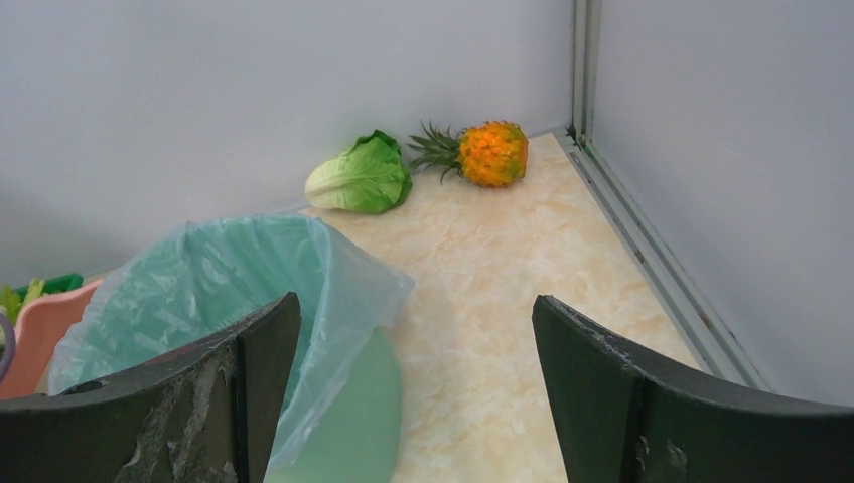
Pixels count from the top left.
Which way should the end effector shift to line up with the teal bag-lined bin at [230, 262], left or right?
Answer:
left
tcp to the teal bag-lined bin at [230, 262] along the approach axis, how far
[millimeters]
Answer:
179mm
